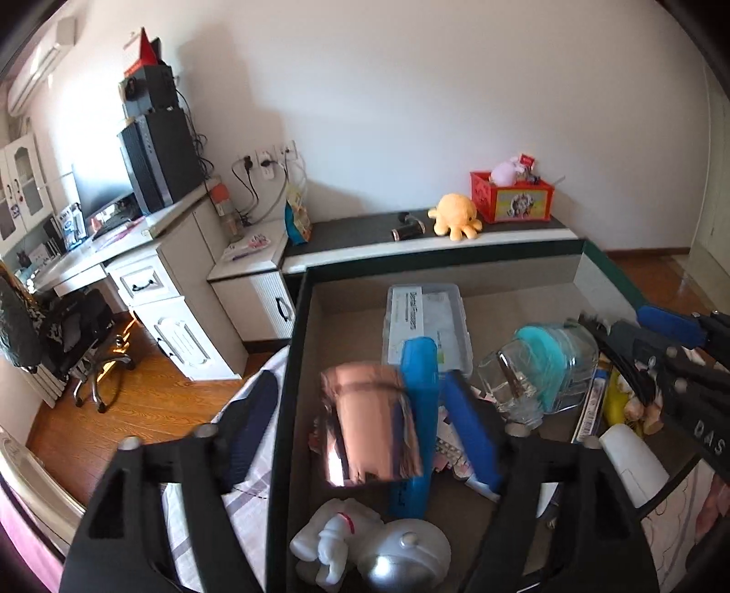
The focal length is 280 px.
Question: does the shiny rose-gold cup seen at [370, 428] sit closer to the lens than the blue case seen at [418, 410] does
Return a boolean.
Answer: true

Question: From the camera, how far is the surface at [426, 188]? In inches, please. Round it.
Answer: The range from the camera to the surface at [426, 188] is 45 inches.

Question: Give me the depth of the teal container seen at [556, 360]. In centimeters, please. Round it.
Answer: From where the picture was taken, the teal container seen at [556, 360] is about 13 centimeters away.

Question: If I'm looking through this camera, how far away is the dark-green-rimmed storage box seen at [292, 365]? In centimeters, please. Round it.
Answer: From the viewpoint of this photo, the dark-green-rimmed storage box seen at [292, 365] is 16 centimeters away.

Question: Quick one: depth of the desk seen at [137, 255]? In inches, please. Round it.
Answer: From the lens, the desk seen at [137, 255] is about 27 inches away.

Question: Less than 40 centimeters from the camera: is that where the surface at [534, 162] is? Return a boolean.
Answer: false

